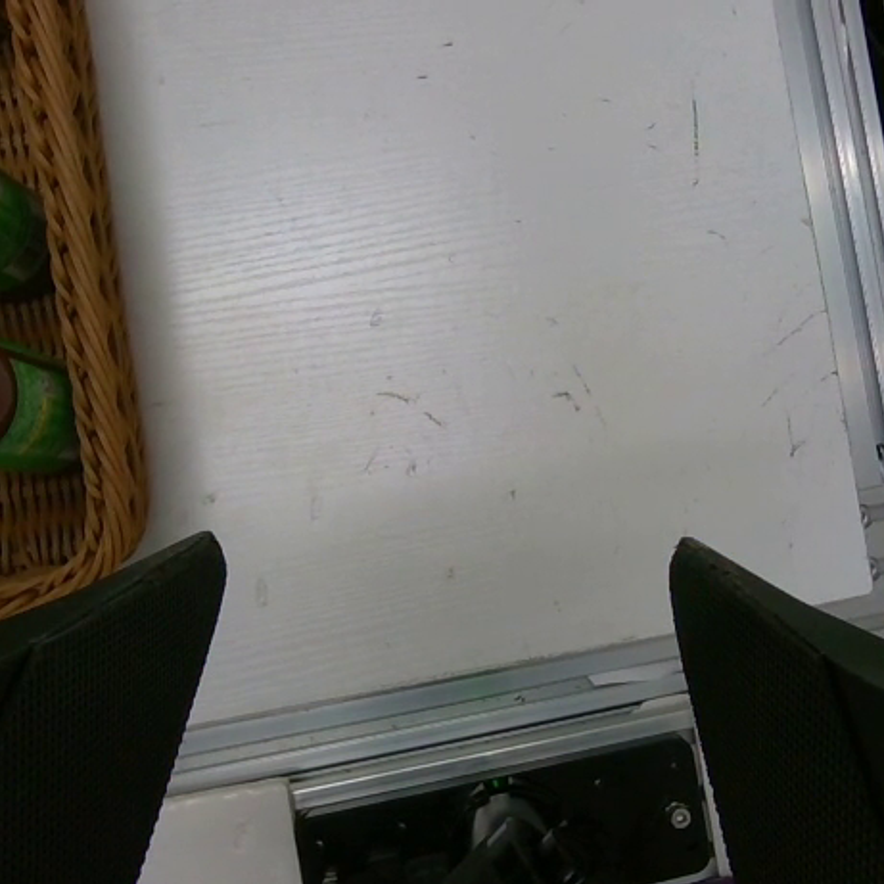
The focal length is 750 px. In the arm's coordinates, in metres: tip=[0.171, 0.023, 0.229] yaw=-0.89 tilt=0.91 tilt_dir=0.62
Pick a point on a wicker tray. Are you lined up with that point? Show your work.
Wicker tray: at (0, 71)
Going straight down, the gripper lands at: (426, 514)
Error right in the picture ≈ -0.202 m
Error up in the picture ≈ 0.208 m
Picture right, in the arm's axes = (cos(yaw), sin(yaw)) = (cos(-0.89), sin(-0.89)) = (0.629, -0.777)
Picture up, in the arm's axes = (-sin(yaw), cos(yaw)) = (0.777, 0.629)
Move = error right * picture right + error up * picture up = -0.202 * (0.629, -0.777) + 0.208 * (0.777, 0.629) = (0.035, 0.288) m
Goal = tip + move = (0.171, 0.023) + (0.035, 0.288) = (0.206, 0.311) m
Length of the move = sqrt(0.035^2 + 0.288^2) = 0.290 m
Lined up (within 0.02 m)? 0.290 >= 0.02, so no
